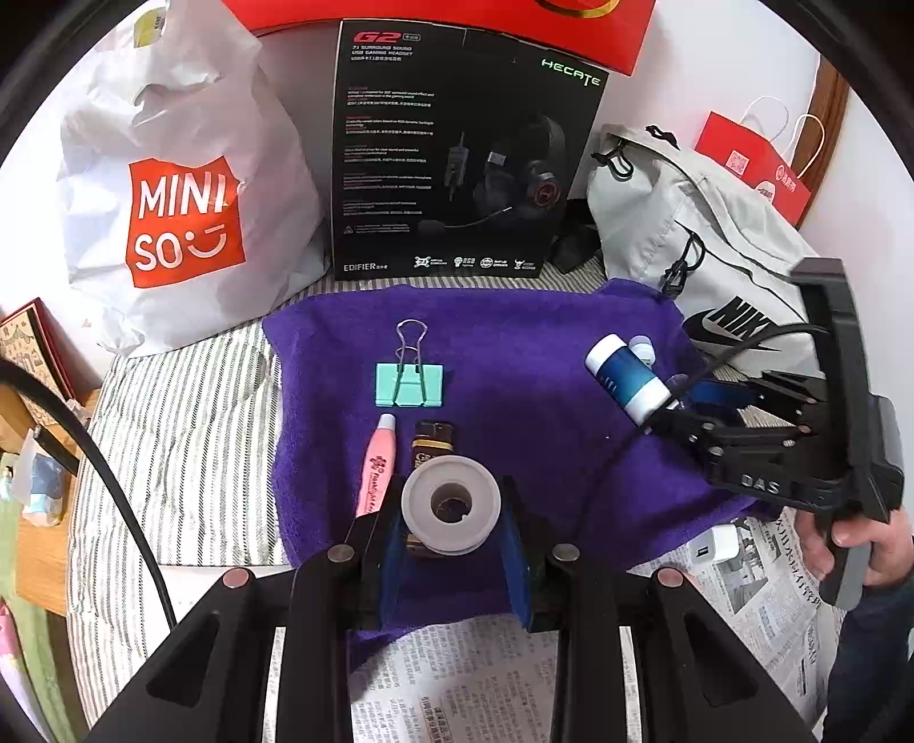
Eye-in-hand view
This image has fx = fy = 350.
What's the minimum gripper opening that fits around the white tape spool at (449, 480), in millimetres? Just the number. 29
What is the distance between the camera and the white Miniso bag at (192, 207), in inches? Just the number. 5.3
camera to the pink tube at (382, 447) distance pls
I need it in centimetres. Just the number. 18.9
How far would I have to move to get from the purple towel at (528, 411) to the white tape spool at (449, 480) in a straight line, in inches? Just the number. 5.6
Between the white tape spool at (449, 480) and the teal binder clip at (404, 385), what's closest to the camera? white tape spool
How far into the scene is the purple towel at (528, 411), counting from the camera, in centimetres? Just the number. 23.4
